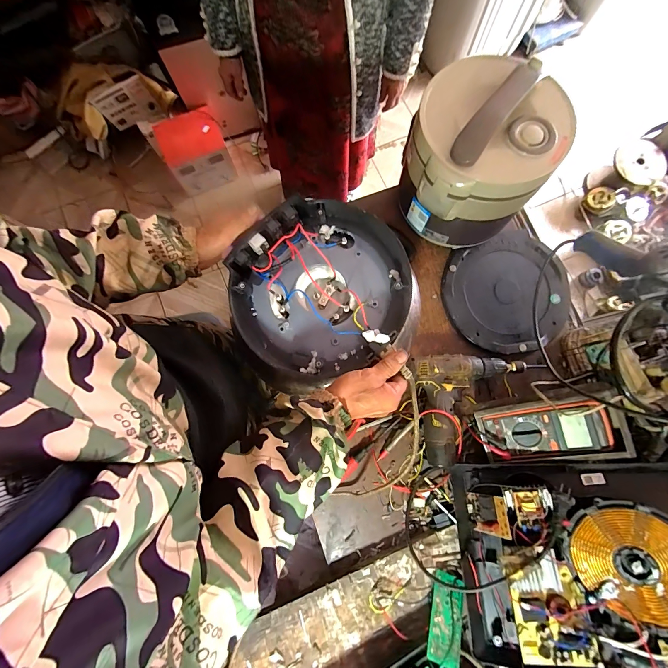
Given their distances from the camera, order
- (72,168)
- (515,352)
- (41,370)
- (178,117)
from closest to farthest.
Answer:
(41,370)
(515,352)
(178,117)
(72,168)

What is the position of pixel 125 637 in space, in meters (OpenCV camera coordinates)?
(-0.136, 0.197, 0.209)

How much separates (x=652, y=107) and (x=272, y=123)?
2.261 metres

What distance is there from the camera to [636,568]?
1.430ft

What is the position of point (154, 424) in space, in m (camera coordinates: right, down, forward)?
(-0.161, 0.082, 0.288)

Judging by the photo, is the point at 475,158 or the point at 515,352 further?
the point at 515,352

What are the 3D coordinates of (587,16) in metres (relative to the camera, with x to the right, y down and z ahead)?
(1.213, -1.520, 1.533)

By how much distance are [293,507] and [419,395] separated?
33.4 centimetres

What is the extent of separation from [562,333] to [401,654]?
619mm

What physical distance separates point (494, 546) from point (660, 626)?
20.0 centimetres

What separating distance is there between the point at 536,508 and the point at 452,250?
1.530 ft

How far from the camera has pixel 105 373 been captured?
10.97 inches

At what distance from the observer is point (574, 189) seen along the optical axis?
152.9cm

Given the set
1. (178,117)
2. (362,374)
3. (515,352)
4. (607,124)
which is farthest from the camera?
(607,124)

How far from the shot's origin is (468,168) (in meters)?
0.448

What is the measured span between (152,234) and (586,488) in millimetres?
741

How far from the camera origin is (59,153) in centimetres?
144.4

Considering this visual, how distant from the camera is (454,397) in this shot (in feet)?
1.903

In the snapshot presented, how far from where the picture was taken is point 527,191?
18.41 inches

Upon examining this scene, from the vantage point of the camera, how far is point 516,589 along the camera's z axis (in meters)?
0.470

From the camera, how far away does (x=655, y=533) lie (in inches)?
16.99

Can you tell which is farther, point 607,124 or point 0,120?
point 607,124
